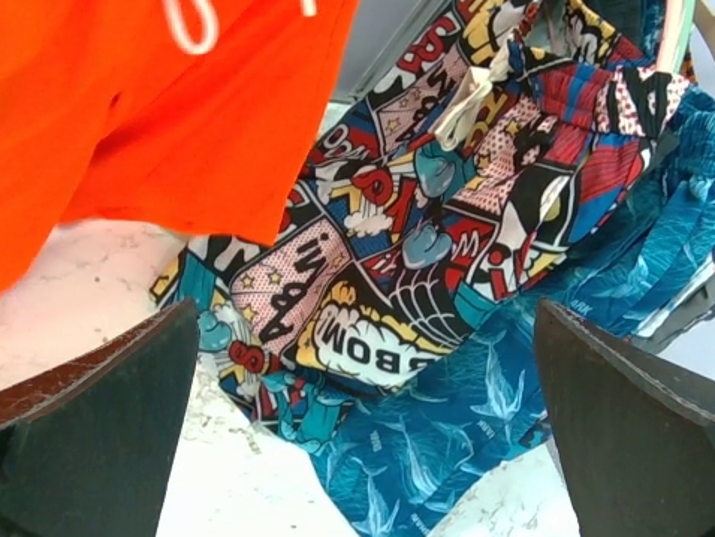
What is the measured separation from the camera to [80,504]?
3.63 inches

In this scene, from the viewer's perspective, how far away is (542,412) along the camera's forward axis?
45.3 cm

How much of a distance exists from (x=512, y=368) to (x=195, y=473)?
0.991 feet

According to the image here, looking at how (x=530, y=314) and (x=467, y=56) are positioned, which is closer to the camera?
(x=530, y=314)

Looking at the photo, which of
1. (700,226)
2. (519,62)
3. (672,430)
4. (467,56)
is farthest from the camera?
(467,56)

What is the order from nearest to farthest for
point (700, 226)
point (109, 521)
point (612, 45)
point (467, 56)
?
point (109, 521) → point (700, 226) → point (612, 45) → point (467, 56)

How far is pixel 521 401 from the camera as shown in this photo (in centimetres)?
46.1

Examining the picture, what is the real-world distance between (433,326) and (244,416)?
0.823ft

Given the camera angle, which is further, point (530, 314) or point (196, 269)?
point (196, 269)

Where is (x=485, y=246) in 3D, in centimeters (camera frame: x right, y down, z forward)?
(8.9, -1.6, 40.7)

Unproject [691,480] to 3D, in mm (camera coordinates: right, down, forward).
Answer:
(44, 28, 77)

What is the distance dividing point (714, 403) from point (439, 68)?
1.853ft

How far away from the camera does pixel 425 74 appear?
2.083 ft

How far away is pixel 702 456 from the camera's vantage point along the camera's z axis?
7.4cm

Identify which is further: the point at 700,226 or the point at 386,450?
the point at 386,450

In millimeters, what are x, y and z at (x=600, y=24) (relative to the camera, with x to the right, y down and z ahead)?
(178, -178, 411)

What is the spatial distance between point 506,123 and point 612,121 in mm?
120

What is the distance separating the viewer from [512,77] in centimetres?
45.7

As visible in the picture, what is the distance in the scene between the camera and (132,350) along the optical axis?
11.1cm

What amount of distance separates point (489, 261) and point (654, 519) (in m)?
0.313

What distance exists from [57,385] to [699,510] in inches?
3.74

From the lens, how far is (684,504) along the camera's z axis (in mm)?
79

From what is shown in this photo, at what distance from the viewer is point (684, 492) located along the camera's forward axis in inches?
3.11
